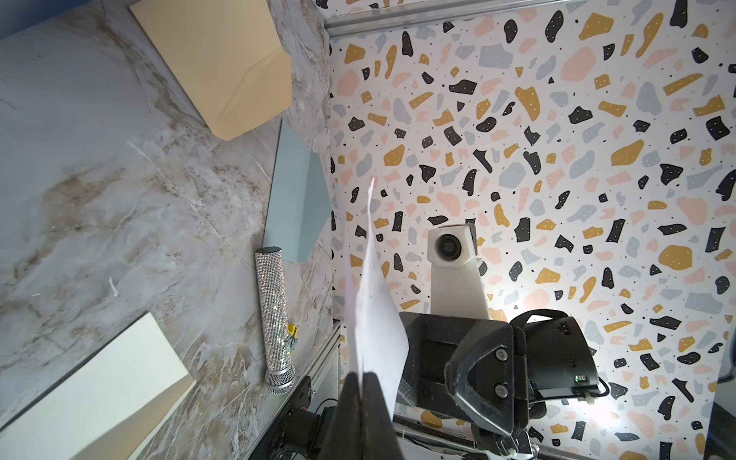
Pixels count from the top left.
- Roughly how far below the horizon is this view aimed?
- approximately 15 degrees
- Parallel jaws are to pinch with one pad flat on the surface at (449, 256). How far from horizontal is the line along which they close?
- approximately 12 degrees
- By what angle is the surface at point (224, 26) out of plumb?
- approximately 88 degrees
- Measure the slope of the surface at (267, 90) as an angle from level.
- approximately 51 degrees
